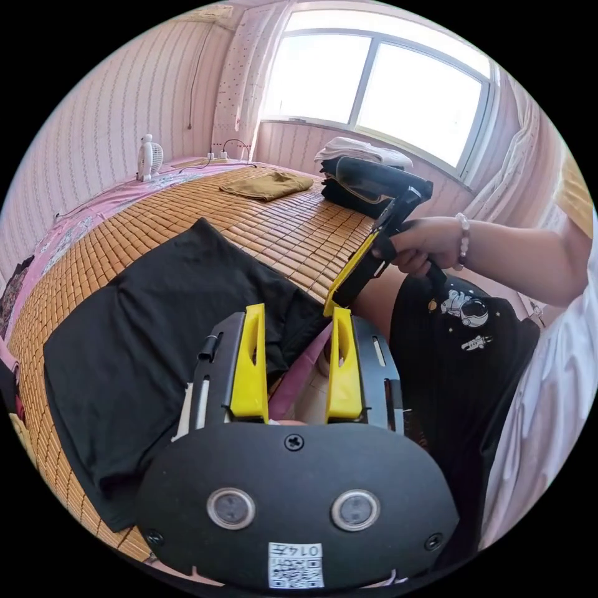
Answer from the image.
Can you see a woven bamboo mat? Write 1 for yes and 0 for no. 1
